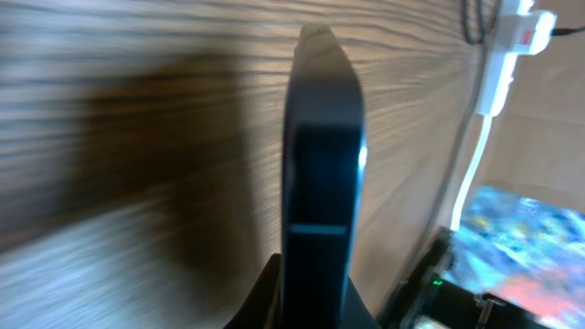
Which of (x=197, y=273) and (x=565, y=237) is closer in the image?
(x=197, y=273)

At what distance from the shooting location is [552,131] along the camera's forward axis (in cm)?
71.8

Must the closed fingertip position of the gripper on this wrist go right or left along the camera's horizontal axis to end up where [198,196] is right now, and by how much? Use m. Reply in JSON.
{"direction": "left", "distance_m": 0.036}

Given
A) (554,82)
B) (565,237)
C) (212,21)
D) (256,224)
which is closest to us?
(212,21)

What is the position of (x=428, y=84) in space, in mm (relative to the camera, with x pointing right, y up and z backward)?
(124, 74, -272)

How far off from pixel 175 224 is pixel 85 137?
4.4cm

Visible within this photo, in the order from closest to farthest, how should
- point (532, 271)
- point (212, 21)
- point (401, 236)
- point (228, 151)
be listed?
point (212, 21), point (228, 151), point (401, 236), point (532, 271)

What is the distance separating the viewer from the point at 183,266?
12.0 centimetres

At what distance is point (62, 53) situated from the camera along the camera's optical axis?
7.2 cm

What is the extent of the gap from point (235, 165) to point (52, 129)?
6.3 cm

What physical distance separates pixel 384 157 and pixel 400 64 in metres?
0.07

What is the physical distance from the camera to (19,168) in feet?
0.24

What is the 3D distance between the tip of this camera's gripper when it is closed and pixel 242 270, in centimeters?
6.2

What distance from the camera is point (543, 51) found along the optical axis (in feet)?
2.25

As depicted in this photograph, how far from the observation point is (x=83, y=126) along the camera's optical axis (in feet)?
0.26

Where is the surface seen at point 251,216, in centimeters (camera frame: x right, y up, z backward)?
(-2.0, -2.4, -14.2)

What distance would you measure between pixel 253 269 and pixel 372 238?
0.515 ft

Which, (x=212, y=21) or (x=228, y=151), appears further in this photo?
(x=228, y=151)

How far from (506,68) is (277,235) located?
461 millimetres

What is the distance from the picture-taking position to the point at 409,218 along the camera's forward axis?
360mm

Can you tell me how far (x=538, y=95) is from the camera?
2.342ft

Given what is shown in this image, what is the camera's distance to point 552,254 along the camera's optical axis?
0.81 meters

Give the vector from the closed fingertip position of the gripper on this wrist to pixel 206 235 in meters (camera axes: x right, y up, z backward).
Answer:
(-0.036, 0.004, -0.029)

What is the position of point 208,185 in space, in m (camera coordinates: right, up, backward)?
(-0.033, -0.008, -0.118)

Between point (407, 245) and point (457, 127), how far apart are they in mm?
176

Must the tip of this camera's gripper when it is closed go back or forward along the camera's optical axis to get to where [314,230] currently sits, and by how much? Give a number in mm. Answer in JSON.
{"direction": "back", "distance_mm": 50}

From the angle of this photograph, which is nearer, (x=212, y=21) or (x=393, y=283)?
(x=212, y=21)
